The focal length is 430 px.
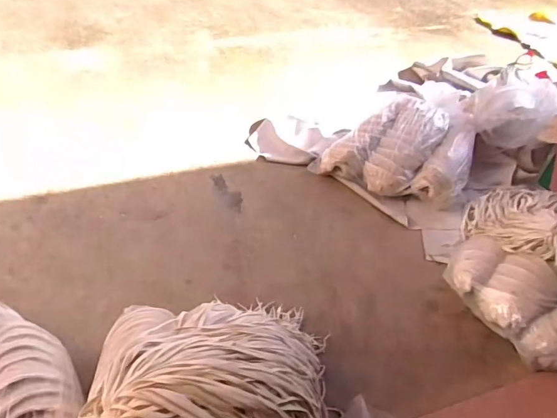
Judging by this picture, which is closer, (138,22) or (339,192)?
(339,192)

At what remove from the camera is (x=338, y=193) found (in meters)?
1.492

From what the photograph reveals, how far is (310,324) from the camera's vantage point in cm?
109.4

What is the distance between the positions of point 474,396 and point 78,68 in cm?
204.1

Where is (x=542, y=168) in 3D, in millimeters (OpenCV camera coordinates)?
(997, -148, 1692)

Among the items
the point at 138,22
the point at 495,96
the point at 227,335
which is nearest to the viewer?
the point at 227,335

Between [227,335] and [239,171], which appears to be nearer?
[227,335]

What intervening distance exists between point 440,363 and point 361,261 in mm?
361

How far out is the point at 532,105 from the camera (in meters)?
1.693

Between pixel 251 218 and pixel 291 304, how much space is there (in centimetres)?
37.4

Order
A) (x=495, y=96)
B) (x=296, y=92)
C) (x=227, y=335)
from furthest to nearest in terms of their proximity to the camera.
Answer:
1. (x=296, y=92)
2. (x=495, y=96)
3. (x=227, y=335)

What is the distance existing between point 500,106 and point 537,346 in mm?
944

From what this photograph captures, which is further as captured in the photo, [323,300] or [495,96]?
[495,96]

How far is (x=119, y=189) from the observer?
4.604 ft

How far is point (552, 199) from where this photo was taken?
1.264 meters

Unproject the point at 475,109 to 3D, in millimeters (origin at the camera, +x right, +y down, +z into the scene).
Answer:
(789, -394, 1804)

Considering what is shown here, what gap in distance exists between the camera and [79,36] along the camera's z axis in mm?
2296

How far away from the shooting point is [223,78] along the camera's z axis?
2.105 meters

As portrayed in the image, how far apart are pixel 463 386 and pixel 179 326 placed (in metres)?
0.689

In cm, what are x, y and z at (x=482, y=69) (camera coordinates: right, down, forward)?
(107.3, -72.5, 238.0)

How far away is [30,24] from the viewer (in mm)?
2350

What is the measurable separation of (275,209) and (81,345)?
0.710 metres

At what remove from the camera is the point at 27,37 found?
221.4 cm
